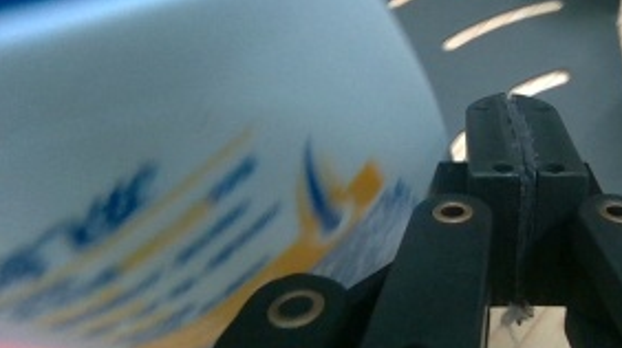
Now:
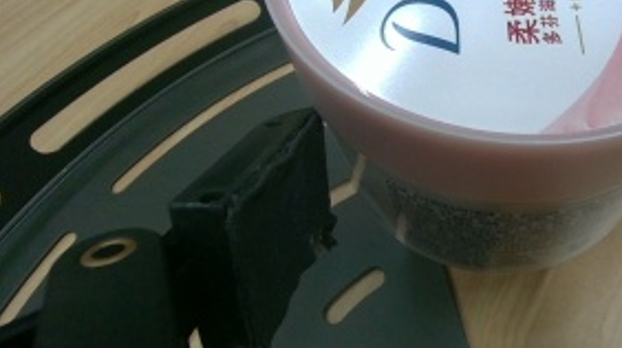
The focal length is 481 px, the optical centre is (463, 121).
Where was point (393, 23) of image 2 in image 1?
moved
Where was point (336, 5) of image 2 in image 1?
moved
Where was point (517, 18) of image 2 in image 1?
out of view
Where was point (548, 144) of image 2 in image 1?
out of view
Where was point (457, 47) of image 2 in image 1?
out of view
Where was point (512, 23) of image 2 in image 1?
out of view
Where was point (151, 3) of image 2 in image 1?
out of view
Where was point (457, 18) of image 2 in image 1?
out of view
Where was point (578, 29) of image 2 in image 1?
out of view
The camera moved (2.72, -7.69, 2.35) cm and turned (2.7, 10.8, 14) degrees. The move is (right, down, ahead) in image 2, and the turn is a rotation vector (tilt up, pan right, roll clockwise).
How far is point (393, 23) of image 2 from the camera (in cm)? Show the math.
Match in image 1: it moved, so can't triangulate
Depth by eye ≈ 7.2 cm
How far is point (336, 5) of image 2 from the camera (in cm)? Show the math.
Match in image 1: it moved, so can't triangulate
Depth by eye ≈ 7.4 cm
